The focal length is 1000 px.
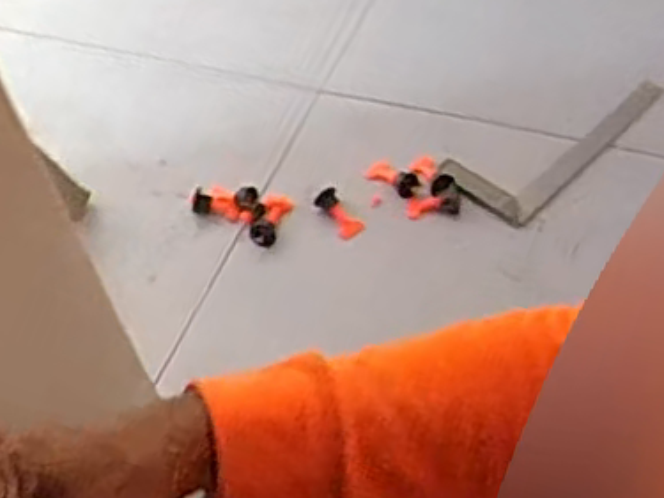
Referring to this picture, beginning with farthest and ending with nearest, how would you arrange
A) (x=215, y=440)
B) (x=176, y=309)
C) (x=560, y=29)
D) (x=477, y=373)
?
(x=560, y=29) > (x=176, y=309) > (x=477, y=373) > (x=215, y=440)

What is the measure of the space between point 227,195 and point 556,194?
424 mm

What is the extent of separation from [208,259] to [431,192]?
28.9 cm

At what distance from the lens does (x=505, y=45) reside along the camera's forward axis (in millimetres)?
1595

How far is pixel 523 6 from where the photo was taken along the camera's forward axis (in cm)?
157.4

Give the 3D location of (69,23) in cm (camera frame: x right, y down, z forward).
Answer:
(-40.8, -35.1, 157.6)

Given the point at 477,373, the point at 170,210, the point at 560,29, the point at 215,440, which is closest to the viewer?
the point at 215,440

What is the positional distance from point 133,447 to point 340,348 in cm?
74.1

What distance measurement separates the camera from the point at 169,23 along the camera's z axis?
1.594 metres

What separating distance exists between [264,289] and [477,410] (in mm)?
723

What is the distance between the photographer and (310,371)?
1.576ft

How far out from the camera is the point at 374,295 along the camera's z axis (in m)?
1.201

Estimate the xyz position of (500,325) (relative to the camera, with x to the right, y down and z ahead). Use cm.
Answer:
(8.7, 3.9, 51.1)

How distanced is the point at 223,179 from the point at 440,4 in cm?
50.5

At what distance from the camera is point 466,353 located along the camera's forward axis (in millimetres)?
503

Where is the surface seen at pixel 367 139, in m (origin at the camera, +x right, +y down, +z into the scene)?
(0.049, -0.152, 1.381)

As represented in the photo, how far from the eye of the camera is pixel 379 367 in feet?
1.617

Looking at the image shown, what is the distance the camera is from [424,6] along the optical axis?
1613 millimetres

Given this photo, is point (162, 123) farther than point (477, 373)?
Yes

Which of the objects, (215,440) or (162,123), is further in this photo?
(162,123)

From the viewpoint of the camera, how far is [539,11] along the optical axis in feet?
5.141

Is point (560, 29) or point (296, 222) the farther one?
point (560, 29)

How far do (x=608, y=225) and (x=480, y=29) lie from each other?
19.91 inches
